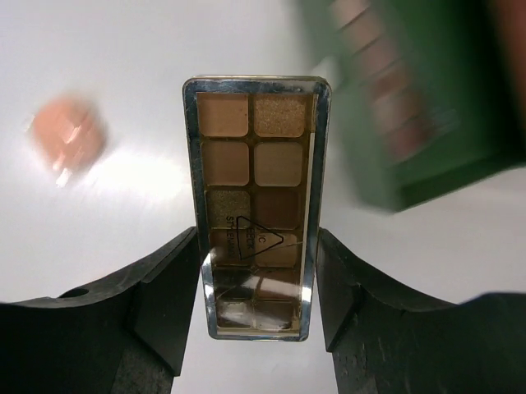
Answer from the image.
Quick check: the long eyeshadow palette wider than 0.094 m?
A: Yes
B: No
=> B
